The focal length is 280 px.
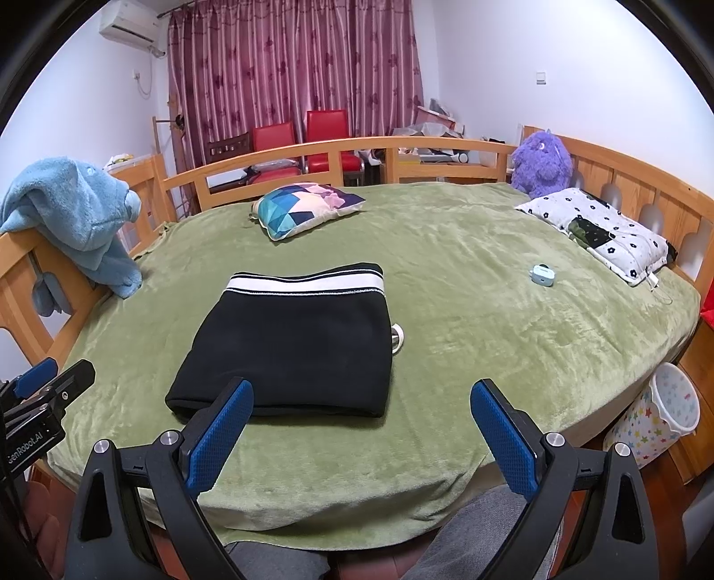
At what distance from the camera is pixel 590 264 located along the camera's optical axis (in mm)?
624

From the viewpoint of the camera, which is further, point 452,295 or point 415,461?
point 452,295

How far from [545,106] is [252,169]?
2097 millimetres

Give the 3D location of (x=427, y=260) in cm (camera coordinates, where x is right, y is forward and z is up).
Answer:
(16.0, 66.4, 10.9)

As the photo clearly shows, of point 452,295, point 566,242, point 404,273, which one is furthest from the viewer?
point 566,242

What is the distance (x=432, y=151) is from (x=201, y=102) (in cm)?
217.7

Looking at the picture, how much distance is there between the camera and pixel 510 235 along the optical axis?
0.778 m

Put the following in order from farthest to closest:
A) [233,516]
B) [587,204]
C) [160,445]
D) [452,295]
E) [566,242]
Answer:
[587,204]
[566,242]
[452,295]
[233,516]
[160,445]

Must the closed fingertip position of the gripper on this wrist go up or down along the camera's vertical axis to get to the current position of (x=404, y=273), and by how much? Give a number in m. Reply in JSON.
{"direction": "up", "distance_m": 0.108}

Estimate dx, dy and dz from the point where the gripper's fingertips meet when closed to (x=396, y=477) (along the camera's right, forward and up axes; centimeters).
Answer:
(3.8, 14.6, -16.5)

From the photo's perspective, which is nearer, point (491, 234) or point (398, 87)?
point (491, 234)

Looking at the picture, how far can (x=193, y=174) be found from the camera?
1.017 m

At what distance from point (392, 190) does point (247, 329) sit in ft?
3.205

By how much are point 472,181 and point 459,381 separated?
1.327 m

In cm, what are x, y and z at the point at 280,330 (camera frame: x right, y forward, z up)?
(-12.7, 40.9, -4.0)

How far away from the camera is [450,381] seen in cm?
37.3

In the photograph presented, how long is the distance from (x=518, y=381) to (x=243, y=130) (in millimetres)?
2672

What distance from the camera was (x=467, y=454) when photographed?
0.287 meters

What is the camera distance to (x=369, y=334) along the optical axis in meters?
0.387

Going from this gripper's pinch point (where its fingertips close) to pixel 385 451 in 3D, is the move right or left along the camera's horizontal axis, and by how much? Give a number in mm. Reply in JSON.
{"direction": "right", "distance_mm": 27}

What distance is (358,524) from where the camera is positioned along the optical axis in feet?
0.988

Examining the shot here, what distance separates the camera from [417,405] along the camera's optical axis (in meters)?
0.346

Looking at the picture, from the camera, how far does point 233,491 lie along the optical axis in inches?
9.84

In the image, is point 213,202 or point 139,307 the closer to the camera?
point 139,307

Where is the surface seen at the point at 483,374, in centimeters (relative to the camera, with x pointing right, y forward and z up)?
(18.2, 37.6, -10.4)

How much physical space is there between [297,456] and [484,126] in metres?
2.301

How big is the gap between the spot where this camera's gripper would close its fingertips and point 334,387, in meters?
0.208
